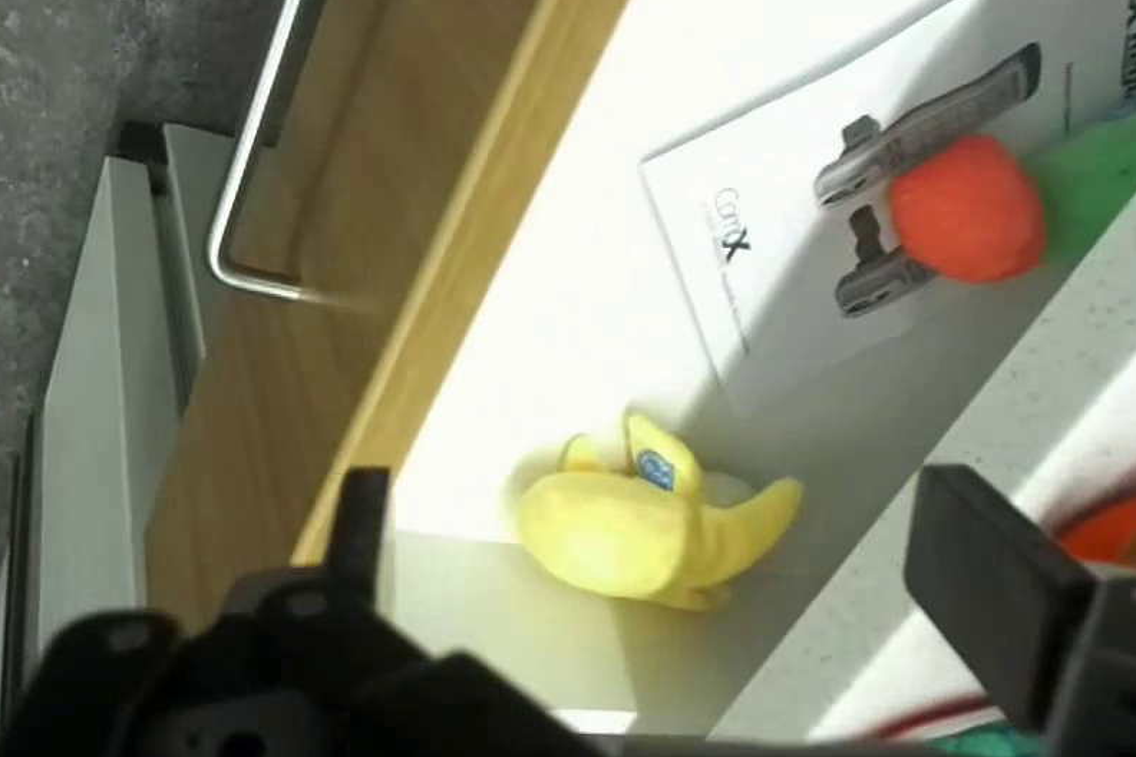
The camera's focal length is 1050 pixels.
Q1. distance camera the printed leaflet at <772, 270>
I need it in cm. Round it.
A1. About 43 cm

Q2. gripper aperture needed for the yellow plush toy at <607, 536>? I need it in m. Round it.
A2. About 0.10 m

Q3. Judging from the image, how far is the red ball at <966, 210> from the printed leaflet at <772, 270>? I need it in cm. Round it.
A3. About 7 cm

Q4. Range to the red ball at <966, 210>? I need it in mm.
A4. About 408 mm

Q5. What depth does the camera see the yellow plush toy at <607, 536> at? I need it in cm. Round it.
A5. About 43 cm

